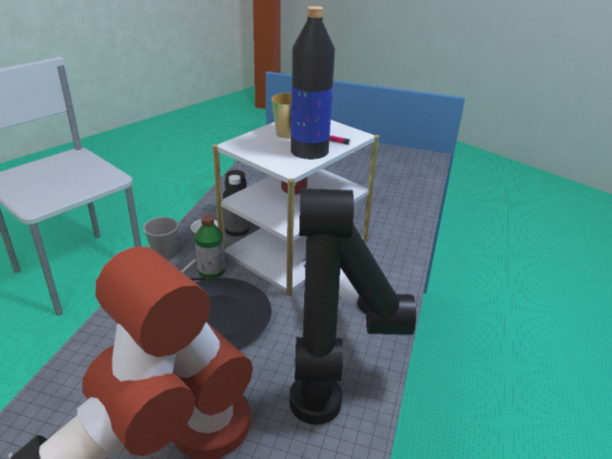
- How far into the scene is the cup at (163, 241), counting from the camera? Use meters.
= 1.36
- How long is the bottle at (312, 88), measured along its longest visible side? Use meters.
= 0.31
- Jaw opening for the bottle at (312, 88)? Use meters.
= 0.08
- How far away from the viewer does the bottle at (312, 88) sit? Use meters.
= 1.13
- What is the Euclidean distance between the bottle at (312, 88) and the cup at (163, 241)? Use meters.
= 0.54
